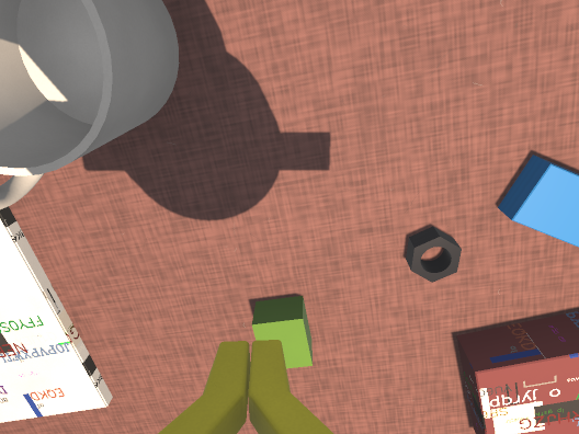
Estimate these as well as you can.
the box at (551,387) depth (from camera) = 0.24 m.
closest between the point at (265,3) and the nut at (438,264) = The point at (265,3).
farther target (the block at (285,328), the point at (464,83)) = The block at (285,328).
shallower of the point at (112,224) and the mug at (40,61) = The mug at (40,61).
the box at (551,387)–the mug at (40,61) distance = 0.33 m.
